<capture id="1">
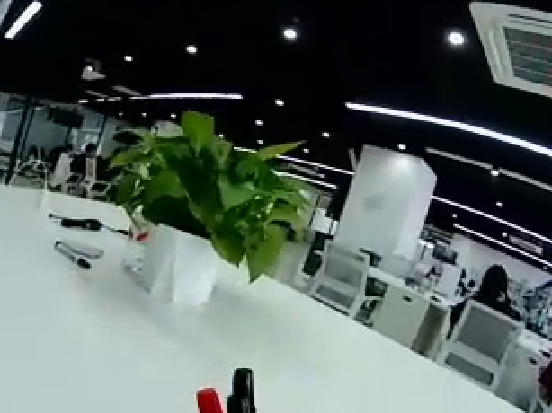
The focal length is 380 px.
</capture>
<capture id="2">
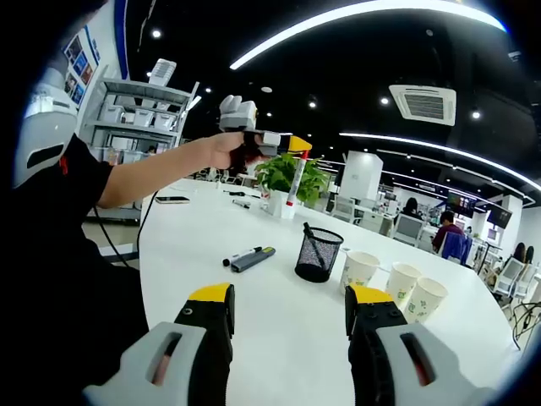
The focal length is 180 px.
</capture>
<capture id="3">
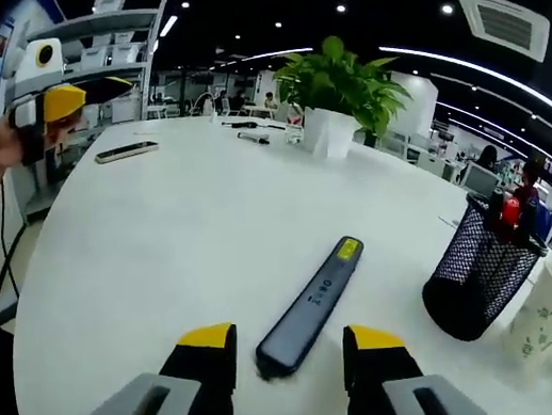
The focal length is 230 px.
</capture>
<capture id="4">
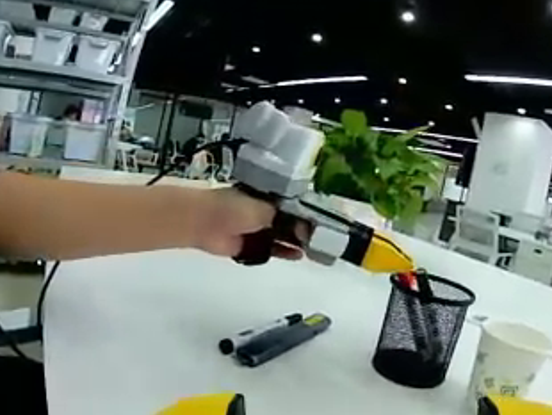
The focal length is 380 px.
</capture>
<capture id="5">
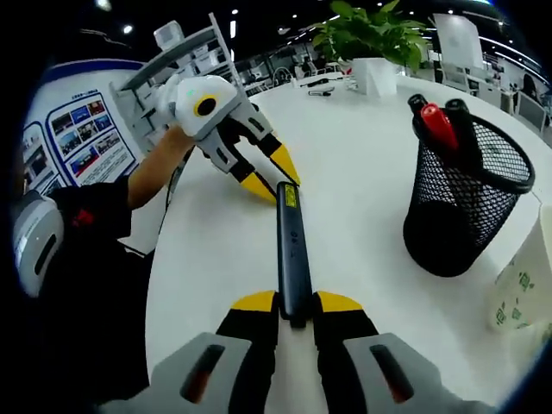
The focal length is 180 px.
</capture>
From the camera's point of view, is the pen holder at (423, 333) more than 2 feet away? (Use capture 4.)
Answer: No.
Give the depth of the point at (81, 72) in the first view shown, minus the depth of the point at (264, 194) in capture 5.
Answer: 7.3 feet.
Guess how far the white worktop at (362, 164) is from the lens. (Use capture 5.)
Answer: 0.7 feet.
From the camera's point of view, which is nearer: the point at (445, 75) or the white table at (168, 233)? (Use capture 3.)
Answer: The white table at (168, 233).
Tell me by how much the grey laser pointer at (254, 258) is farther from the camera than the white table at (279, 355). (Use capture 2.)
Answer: 0.7 feet.
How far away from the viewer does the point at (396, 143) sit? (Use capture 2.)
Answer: 13.0 feet.
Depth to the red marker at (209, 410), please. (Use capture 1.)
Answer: 0.5 feet.
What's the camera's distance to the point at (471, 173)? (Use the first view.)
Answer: 18.4 feet.
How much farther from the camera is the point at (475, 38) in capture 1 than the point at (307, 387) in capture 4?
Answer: 7.2 feet.
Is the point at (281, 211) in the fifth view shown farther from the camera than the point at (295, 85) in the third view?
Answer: No.
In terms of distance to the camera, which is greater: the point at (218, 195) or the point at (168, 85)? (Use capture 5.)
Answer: The point at (218, 195).
